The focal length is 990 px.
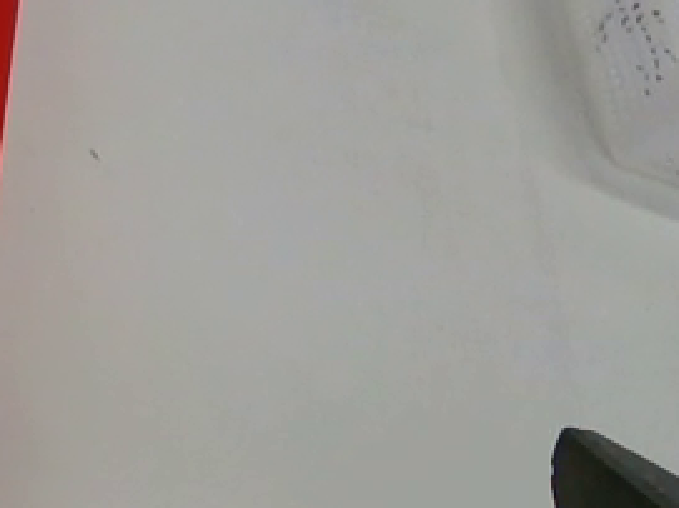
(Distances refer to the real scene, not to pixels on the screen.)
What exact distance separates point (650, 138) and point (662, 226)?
2.77 inches

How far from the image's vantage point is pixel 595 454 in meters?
0.133

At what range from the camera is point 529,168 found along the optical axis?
673 mm

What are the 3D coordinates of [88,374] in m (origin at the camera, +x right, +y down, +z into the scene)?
(-0.113, 0.054, 0.436)

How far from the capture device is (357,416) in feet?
1.641

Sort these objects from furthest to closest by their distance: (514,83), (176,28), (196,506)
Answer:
(514,83)
(176,28)
(196,506)

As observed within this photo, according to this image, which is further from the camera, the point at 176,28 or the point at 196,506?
the point at 176,28

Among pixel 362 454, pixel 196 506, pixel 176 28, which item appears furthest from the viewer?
pixel 176 28

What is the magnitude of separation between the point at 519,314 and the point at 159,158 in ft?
0.771

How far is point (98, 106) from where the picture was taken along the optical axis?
1.685 feet

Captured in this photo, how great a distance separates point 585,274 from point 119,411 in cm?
34.0

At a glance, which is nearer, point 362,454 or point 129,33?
point 362,454

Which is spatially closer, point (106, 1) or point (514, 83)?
point (106, 1)

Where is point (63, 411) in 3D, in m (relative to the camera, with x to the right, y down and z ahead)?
(-0.121, 0.069, 0.421)

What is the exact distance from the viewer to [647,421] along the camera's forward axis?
611mm

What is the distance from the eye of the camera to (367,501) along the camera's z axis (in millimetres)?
478

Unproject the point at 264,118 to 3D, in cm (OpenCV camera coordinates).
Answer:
(-4.4, -7.7, 57.0)

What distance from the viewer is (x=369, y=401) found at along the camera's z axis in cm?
50.9

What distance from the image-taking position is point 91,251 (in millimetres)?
468

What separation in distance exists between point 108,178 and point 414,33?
274 mm

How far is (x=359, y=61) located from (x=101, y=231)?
0.771ft

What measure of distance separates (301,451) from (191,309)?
88mm

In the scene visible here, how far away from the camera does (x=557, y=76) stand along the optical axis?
74.6 cm
